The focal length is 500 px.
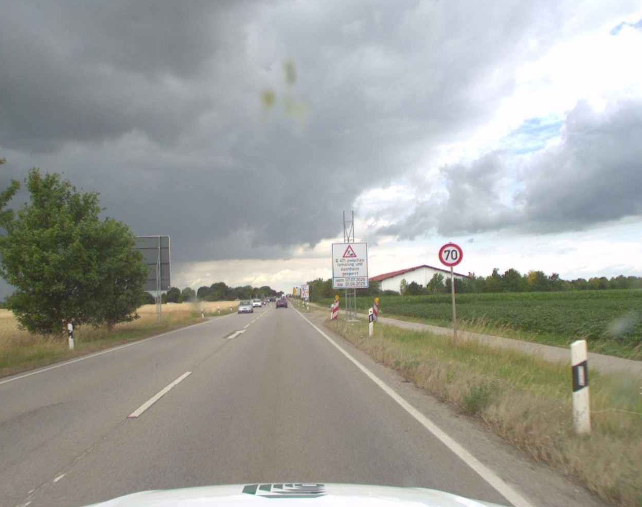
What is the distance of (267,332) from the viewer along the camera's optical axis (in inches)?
866

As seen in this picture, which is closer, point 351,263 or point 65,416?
point 65,416

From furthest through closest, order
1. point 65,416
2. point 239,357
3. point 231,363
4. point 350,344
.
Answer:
point 350,344 > point 239,357 > point 231,363 > point 65,416

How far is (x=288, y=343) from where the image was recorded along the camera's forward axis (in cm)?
1634

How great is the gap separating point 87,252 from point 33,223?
2.64m

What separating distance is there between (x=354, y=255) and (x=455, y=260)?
50.8 ft

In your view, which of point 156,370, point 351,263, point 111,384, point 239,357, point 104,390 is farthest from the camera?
point 351,263

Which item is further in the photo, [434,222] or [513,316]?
[513,316]

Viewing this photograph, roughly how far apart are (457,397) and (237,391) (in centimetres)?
341

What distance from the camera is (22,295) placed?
726 inches

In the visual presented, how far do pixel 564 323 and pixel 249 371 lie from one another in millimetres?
12978

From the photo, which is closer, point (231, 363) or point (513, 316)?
point (231, 363)

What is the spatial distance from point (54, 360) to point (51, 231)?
6941 millimetres

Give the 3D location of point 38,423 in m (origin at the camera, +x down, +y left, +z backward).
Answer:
(2.14, 3.61, -5.95)

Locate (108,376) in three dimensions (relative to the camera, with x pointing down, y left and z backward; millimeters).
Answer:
(2490, 4365, -9734)

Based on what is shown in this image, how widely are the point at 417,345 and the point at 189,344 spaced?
8.05 m

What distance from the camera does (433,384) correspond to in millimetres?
7745

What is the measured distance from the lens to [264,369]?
34.0ft

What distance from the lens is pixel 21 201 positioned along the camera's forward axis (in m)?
18.4

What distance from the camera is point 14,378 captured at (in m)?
10.2

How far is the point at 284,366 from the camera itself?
10627 mm

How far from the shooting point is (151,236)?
31.6m

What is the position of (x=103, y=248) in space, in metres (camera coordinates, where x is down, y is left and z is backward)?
(-0.20, 9.43, -20.99)
